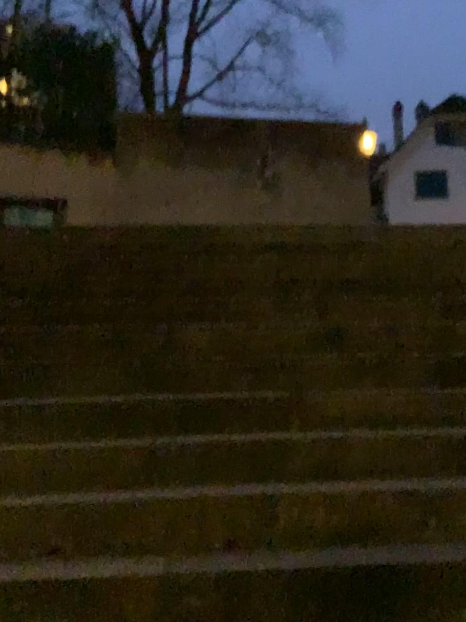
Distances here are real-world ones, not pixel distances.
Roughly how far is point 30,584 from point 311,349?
6.52ft

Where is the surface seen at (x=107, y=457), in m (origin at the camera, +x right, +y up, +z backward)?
(-0.49, -0.57, -3.30)

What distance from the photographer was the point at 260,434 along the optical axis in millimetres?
3477

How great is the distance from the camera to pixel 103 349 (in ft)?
13.8

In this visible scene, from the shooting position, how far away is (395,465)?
10.6ft

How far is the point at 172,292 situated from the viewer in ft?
16.3

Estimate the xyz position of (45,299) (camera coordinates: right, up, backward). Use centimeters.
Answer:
(-106, 7, -479)

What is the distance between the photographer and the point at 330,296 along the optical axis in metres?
4.89

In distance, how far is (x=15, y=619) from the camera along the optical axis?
2545 mm

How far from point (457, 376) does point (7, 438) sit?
201 centimetres

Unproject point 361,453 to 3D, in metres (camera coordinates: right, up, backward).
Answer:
(0.51, -0.57, -3.32)

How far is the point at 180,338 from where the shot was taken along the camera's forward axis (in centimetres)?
435

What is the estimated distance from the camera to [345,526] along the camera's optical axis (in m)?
2.89

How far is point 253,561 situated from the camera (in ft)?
8.76
